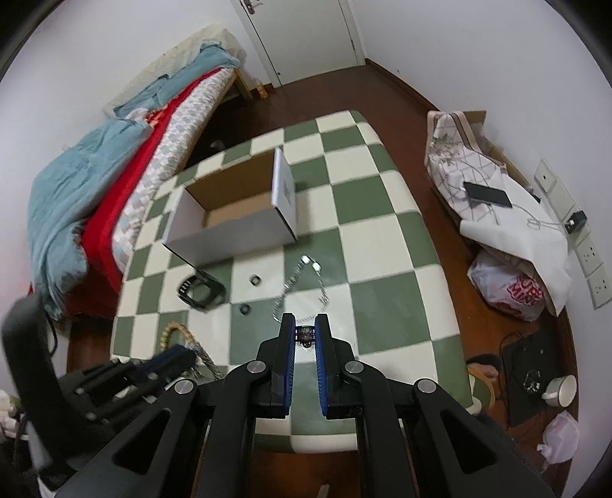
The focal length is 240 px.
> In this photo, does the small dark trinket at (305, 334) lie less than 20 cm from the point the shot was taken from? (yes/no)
yes
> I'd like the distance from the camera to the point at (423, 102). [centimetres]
104.0 cm
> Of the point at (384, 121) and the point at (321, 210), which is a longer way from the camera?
the point at (384, 121)
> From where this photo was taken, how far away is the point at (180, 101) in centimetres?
101.5 cm
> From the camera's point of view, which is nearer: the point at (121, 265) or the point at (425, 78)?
the point at (121, 265)
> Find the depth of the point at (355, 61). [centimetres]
164.7 cm
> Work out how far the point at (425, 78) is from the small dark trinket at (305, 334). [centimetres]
144.9 cm
